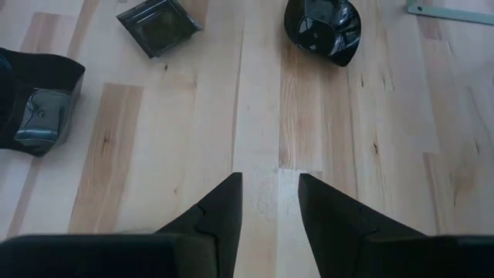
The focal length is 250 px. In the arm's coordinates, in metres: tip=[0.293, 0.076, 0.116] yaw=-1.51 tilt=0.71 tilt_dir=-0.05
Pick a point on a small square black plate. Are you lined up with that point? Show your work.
Small square black plate: pixel (160, 25)
Where the gripper would land if it went straight down: (246, 209)
Error right in the picture ≈ -0.094 m
Error up in the picture ≈ 0.186 m
Picture right, in the arm's axes = (cos(yaw), sin(yaw)) = (cos(-1.51), sin(-1.51)) = (0.061, -0.998)
Picture up, in the arm's axes = (-sin(yaw), cos(yaw)) = (0.998, 0.061)
Move = error right × picture right + error up × picture up = -0.094 × (0.061, -0.998) + 0.186 × (0.998, 0.061) = (0.180, 0.105) m
New position = tip + move = (0.293, 0.076) + (0.180, 0.105) = (0.473, 0.181) m
Length of the move = √(0.180² + 0.105²) = 0.208 m
Lined up (within 0.02 m)? 0.208 ≥ 0.02, so no
